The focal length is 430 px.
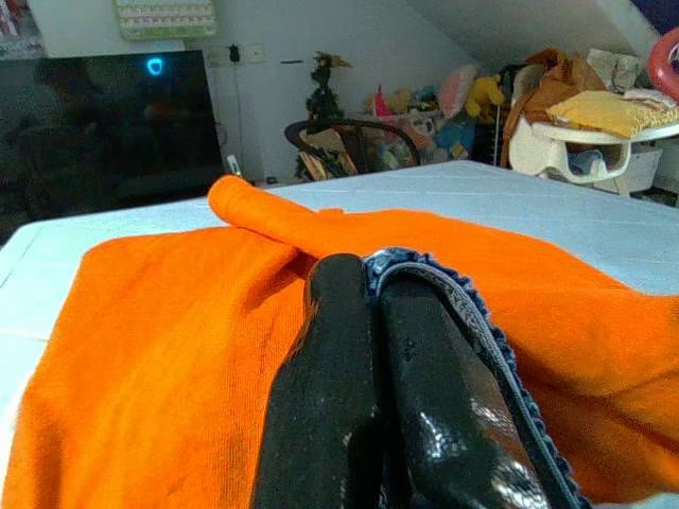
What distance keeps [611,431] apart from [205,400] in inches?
3.72

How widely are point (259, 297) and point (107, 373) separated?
5.1cm

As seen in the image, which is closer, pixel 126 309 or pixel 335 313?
pixel 335 313

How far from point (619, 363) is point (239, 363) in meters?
0.09

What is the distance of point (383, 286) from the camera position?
83mm

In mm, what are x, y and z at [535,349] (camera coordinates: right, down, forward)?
(42, 21, 95)

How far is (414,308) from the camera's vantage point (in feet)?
0.24

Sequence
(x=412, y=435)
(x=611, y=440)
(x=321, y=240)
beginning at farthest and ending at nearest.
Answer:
(x=321, y=240) → (x=611, y=440) → (x=412, y=435)

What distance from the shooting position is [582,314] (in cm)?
9.5

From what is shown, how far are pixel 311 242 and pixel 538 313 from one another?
0.08 meters

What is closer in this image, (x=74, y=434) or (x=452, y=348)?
(x=452, y=348)

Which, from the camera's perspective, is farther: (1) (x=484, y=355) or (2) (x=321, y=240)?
(2) (x=321, y=240)

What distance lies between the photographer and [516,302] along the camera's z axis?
10.0 centimetres

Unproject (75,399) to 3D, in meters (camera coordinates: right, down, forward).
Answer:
(-0.076, 0.041, 0.121)

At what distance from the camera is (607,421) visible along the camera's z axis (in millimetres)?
99

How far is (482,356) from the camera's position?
0.257 ft

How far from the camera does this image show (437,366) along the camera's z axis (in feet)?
0.20

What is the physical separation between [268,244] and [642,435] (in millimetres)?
120

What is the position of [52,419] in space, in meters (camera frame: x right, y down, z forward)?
(-0.079, 0.044, 0.116)

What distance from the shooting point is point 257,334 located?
11.2 centimetres

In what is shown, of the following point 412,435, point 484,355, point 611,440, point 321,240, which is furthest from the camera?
point 321,240

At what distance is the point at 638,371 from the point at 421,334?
0.180 feet

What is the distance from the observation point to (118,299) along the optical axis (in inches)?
5.99
